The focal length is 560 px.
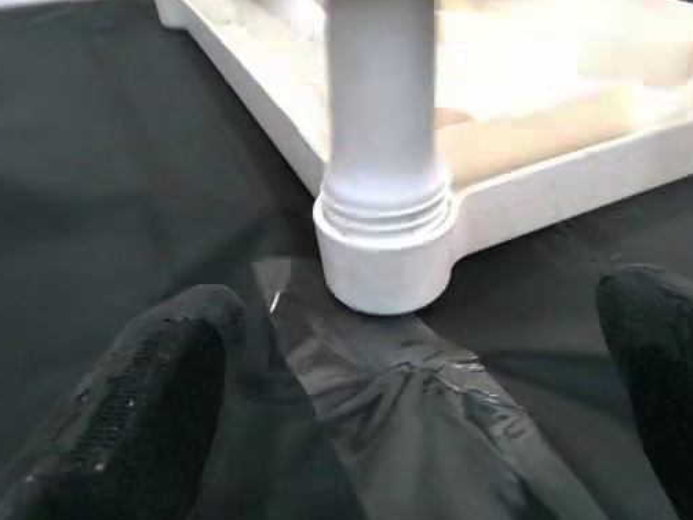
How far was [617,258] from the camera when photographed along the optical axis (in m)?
0.21

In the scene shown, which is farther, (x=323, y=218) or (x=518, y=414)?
(x=323, y=218)

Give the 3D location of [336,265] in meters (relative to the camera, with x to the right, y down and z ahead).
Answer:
(-0.003, 0.002, 0.191)

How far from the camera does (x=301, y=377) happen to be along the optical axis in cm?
17.6

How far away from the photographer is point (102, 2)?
57.3 centimetres

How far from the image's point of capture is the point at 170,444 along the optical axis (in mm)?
72

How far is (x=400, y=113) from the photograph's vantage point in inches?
6.21

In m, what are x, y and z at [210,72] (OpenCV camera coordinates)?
(-0.098, -0.135, 0.401)

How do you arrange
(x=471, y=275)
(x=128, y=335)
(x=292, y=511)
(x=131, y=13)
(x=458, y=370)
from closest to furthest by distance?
(x=128, y=335), (x=292, y=511), (x=458, y=370), (x=471, y=275), (x=131, y=13)

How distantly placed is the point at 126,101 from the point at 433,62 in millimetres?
281

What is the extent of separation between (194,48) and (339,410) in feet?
1.21

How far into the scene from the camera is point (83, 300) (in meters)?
0.22

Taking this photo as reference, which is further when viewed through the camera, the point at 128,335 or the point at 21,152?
the point at 21,152

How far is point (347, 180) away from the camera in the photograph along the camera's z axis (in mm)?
176

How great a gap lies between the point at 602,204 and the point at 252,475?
0.17m

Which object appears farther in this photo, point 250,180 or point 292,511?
point 250,180

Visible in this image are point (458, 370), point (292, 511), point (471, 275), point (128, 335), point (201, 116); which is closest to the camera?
point (128, 335)

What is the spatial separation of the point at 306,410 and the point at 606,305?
10.0 cm

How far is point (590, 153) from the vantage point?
0.21 meters

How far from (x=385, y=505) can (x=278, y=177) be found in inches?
7.12

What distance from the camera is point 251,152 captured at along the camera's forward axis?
1.005ft

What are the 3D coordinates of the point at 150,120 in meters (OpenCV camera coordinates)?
(-0.120, -0.086, 0.347)
